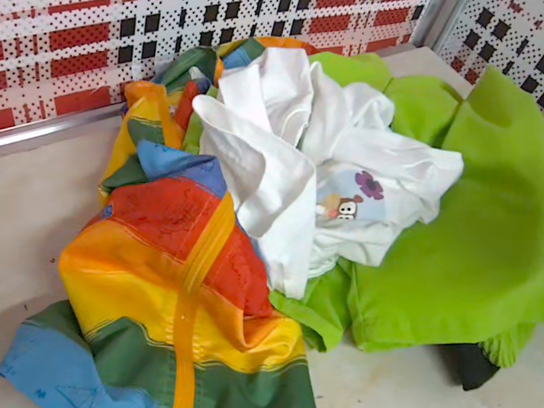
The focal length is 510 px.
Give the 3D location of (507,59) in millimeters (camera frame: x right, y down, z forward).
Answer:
(334, -193, 810)

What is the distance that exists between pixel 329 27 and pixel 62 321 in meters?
0.563

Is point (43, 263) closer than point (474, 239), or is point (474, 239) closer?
point (43, 263)

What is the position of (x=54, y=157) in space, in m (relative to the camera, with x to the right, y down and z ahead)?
(-0.224, -0.044, 0.504)

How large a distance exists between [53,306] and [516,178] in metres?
0.391

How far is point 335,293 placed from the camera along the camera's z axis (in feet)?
1.547

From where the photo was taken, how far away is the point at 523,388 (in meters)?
0.487

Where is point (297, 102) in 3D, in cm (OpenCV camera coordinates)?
(1.9, -8.1, 45.5)

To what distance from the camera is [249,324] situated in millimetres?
409

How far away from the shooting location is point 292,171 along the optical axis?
40.6 centimetres

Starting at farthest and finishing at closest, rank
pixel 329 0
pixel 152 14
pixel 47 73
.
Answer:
pixel 329 0 > pixel 152 14 > pixel 47 73

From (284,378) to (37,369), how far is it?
190 mm

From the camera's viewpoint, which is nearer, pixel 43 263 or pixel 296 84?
pixel 43 263

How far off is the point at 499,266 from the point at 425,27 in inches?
20.51

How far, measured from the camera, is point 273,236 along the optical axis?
39.8 cm

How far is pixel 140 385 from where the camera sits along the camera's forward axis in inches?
13.12

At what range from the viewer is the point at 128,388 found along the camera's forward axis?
32.3 centimetres

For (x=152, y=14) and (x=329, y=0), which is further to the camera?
(x=329, y=0)

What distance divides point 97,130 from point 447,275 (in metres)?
0.379

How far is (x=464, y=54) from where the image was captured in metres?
0.861

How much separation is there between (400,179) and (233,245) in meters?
0.157

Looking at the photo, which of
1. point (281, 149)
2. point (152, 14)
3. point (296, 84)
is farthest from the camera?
point (152, 14)

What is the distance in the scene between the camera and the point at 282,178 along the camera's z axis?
1.332 feet
